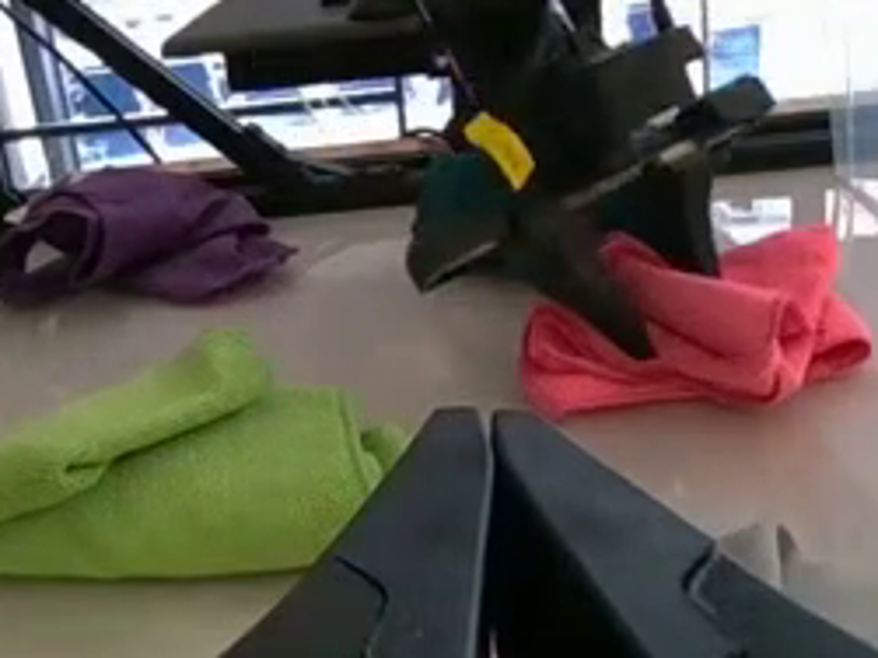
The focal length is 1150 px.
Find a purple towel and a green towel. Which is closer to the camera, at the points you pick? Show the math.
Purple towel: pixel (152, 236), depth ≈ 64.9 cm
Green towel: pixel (201, 470), depth ≈ 39.2 cm
Depths: 39.2 < 64.9
Closer: green towel
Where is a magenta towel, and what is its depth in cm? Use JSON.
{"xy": [760, 334], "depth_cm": 44.3}
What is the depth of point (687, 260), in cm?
50.0
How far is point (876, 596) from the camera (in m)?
0.345
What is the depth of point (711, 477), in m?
0.419
